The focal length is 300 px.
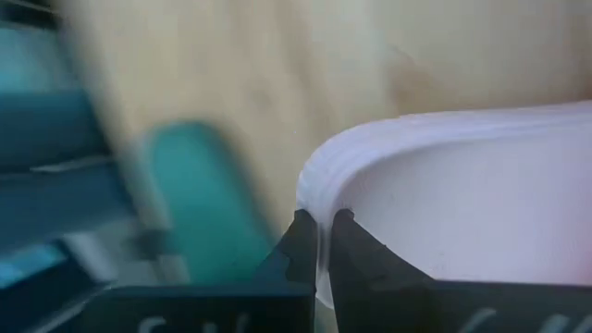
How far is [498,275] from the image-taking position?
0.18 m

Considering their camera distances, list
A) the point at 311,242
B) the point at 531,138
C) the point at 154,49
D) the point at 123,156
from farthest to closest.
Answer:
the point at 123,156 > the point at 154,49 > the point at 531,138 > the point at 311,242

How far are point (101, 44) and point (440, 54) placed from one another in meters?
0.29

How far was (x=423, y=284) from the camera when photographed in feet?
0.14

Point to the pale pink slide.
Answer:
(319, 198)

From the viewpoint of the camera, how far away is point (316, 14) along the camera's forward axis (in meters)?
0.19

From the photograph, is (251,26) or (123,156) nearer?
(251,26)

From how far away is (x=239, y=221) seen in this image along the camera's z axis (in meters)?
0.23

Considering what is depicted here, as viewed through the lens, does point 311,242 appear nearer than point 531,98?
Yes

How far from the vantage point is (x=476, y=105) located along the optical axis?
0.560ft

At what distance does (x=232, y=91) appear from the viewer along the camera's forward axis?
0.23 metres

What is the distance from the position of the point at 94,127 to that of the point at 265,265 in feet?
1.01

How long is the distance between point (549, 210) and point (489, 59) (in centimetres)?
9.0

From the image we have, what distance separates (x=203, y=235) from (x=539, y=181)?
23.4 cm

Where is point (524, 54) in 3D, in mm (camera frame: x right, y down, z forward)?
(121, -60, 157)

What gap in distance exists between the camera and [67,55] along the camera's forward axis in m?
0.29

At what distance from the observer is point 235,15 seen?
21.7 cm

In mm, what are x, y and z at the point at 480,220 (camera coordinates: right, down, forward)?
(103, 29, 165)
